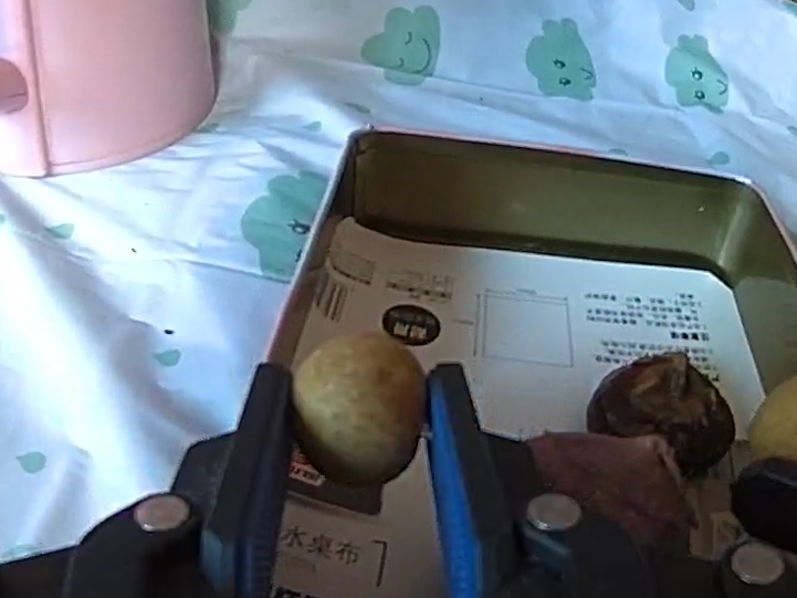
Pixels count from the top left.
Q: If someone pokes the left side of the dark brown fruit at x=663, y=394 from the camera's perspective, does it slide farther or closer with respect to the small brown-green round fruit at x=356, y=388? Return JSON.
A: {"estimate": "farther"}
Q: The gripper is over the dark brown fruit at x=663, y=394 and must go to the small brown-green round fruit at x=356, y=388. Which way across the image should it move, right or left? Return JSON.
A: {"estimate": "left"}
Q: If a cord tied at the lens exactly reached the dark brown fruit at x=663, y=394, would it be too short for the small brown-green round fruit at x=356, y=388? Return JSON.
A: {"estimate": "no"}
Q: If you set aside whichever of the dark brown fruit at x=663, y=394 and the small brown-green round fruit at x=356, y=388 is farther from the camera, is the dark brown fruit at x=663, y=394 what remains? Return JSON.
A: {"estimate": "no"}
